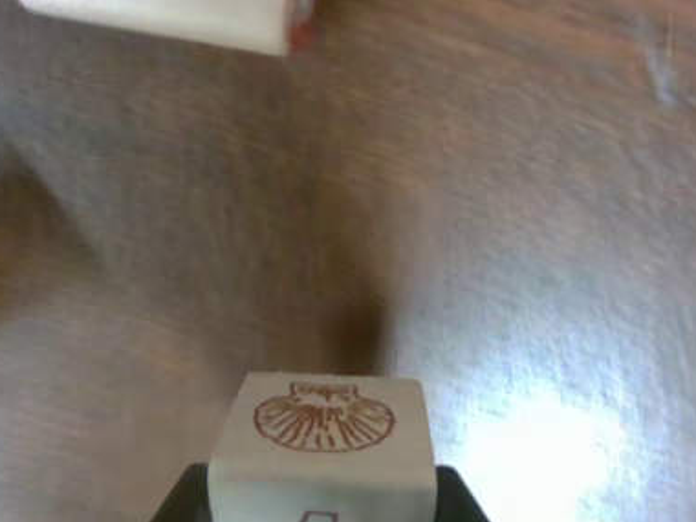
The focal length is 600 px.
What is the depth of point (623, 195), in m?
0.103
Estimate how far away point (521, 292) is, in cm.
11.1
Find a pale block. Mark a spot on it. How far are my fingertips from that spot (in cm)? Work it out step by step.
Where the fingertips would meet: at (319, 500), depth ≈ 9.5 cm
Pale block: at (323, 464), depth ≈ 7.6 cm
Forward = object depth − fingertip depth = 7.6 − 9.5 = -1.9 cm
Right of the fingertips ≈ 0.1 cm
Down from the fingertips ≈ -1.2 cm
Straight-line distance = √(forward² + right² + down²) = √((-1.9)² + 0.1² + (-1.2)²) = 2.2 cm
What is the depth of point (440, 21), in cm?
9.3
